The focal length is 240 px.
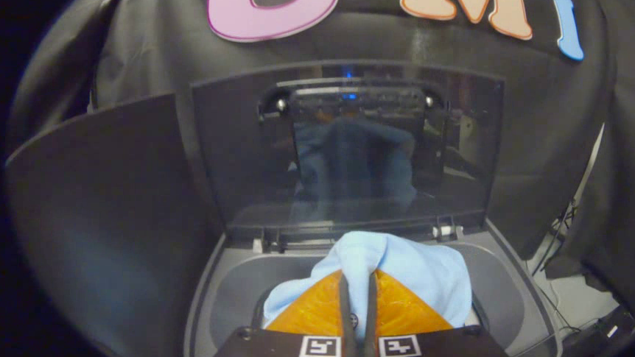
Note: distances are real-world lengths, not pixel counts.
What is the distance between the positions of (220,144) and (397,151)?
196mm

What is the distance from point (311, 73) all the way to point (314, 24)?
23.5 cm

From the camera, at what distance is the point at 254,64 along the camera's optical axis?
0.39m

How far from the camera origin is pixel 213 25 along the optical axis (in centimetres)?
33.9

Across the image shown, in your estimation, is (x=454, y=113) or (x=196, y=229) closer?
(x=454, y=113)

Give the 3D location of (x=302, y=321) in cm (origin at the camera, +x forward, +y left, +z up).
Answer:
(8.5, 1.0, -6.8)

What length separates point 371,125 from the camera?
232mm

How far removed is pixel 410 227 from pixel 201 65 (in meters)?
0.49

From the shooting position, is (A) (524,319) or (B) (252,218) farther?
(B) (252,218)

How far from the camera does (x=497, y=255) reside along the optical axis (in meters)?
0.23

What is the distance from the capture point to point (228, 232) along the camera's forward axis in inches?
12.25

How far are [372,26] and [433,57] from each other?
13.4cm

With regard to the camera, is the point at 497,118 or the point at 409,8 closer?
the point at 497,118

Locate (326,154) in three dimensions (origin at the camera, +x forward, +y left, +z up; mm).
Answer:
(254, -9, 29)

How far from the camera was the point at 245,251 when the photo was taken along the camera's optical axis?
0.30 metres

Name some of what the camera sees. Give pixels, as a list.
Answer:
- grey top-loading washing machine (513, 298)

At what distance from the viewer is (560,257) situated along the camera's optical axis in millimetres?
651

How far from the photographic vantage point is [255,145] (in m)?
0.25
